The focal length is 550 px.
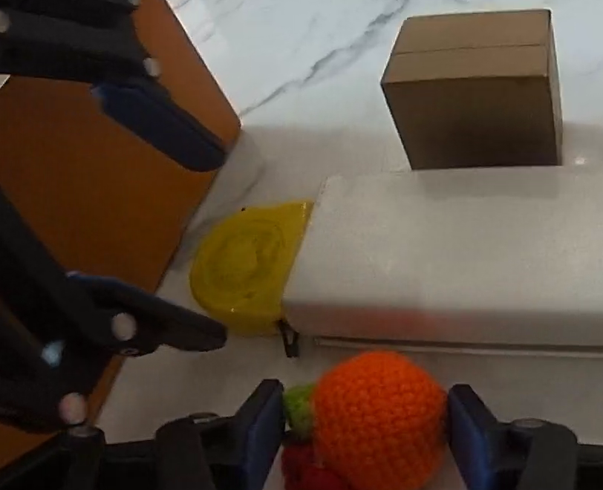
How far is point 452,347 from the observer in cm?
16.8

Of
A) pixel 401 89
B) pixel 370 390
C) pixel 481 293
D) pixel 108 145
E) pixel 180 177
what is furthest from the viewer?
pixel 180 177

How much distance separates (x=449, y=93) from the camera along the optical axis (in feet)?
0.563

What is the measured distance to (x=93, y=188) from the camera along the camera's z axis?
21.1 centimetres

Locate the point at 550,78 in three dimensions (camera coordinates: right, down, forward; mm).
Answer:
(78, -54, 159)

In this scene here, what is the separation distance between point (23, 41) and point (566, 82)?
21.5 centimetres

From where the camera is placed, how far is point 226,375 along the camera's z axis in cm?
20.4

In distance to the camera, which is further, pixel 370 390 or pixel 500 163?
pixel 500 163

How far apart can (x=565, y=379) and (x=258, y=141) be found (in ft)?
0.624

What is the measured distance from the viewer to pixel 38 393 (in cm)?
9.7

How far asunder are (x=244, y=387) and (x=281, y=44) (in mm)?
227

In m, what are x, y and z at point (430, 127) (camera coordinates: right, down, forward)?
(0.043, -0.041, 0.184)

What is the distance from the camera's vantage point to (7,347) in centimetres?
9.4

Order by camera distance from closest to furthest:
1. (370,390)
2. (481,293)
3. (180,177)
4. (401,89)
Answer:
1. (370,390)
2. (481,293)
3. (401,89)
4. (180,177)

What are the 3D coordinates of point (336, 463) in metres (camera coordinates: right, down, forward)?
(0.007, 0.047, 0.114)

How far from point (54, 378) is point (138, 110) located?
83mm

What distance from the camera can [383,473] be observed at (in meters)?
0.111

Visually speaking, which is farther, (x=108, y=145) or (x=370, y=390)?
(x=108, y=145)

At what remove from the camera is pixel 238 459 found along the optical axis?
3.55 inches

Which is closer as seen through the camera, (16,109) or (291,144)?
(16,109)

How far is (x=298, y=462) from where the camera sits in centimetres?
12.1

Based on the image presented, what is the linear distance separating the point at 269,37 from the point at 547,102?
0.232m

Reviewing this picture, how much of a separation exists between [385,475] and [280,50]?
0.282m
